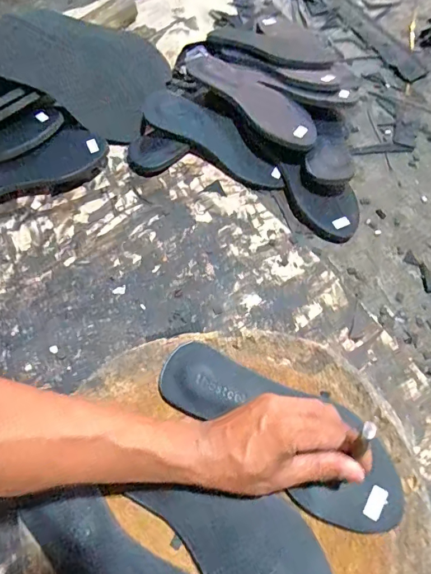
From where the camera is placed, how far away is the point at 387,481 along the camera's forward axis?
1.225 feet

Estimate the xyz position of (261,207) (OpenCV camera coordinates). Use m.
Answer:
(0.066, -0.115, 0.617)

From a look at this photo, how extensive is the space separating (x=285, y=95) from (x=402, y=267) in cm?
29.7

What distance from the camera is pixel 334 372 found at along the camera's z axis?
0.43 meters

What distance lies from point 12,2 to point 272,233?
85.6 centimetres

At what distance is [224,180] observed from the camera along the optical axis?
0.64 metres

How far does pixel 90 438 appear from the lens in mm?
308

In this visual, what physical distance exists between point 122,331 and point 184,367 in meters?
0.14

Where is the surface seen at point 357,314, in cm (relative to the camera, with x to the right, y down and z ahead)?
(17.9, 3.4, 54.0)

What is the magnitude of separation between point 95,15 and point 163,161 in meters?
0.33

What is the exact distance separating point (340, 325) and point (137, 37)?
2.106 feet

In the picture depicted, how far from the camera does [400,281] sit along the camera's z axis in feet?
1.88

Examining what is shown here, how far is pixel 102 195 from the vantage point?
634 millimetres

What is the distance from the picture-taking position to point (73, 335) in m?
0.53

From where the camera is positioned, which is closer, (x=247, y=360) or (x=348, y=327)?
(x=247, y=360)

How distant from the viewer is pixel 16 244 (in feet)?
1.95

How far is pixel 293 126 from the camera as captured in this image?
600mm

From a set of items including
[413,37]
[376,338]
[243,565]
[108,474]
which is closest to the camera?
[108,474]

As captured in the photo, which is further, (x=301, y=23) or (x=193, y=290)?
(x=301, y=23)

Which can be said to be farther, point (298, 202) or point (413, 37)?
point (413, 37)

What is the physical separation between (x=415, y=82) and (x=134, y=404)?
2.278 ft

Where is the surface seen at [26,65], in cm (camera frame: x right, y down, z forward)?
(-30.1, -35.3, 68.2)

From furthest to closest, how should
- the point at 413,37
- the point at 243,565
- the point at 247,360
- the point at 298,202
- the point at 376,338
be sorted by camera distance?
the point at 413,37 > the point at 298,202 > the point at 376,338 > the point at 247,360 > the point at 243,565
